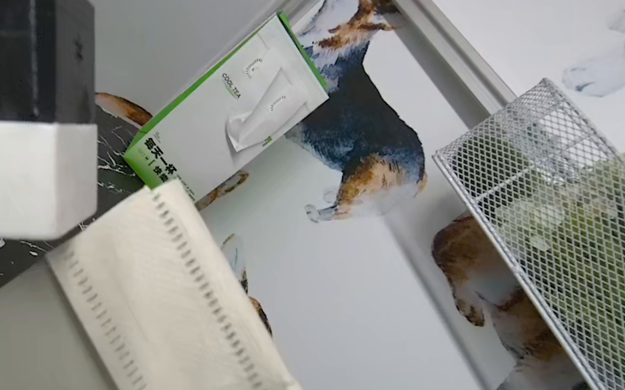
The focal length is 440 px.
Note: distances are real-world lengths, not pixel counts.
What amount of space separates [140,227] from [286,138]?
0.66 m

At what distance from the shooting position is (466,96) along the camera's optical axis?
2.096 ft

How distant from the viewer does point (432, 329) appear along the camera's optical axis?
585 millimetres

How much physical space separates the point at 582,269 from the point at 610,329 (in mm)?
46

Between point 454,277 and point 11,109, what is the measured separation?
0.58m

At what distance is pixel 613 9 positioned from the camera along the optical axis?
0.62 metres

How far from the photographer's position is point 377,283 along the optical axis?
623 millimetres

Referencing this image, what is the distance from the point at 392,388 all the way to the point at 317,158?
0.32 meters

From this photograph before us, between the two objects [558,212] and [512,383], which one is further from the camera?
[512,383]

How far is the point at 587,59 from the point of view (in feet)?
2.01

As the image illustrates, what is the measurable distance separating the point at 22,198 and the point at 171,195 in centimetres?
2.9

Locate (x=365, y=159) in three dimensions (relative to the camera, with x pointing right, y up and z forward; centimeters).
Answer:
(6.4, 4.3, 67.7)

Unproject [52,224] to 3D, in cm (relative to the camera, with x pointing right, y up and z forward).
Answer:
(-3.9, -0.4, 6.0)

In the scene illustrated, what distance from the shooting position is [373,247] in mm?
638

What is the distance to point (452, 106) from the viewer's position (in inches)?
25.77

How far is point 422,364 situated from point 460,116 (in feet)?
0.96

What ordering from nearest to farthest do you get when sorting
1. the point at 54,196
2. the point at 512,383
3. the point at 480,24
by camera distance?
the point at 54,196
the point at 512,383
the point at 480,24

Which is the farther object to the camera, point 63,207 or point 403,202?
point 403,202

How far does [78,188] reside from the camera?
0.07 m

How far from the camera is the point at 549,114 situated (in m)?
0.48

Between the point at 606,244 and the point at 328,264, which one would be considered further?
the point at 328,264

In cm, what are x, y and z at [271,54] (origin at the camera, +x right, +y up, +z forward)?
(-5.6, 16.2, 57.3)

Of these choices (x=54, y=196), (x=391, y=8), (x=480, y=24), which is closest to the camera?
(x=54, y=196)
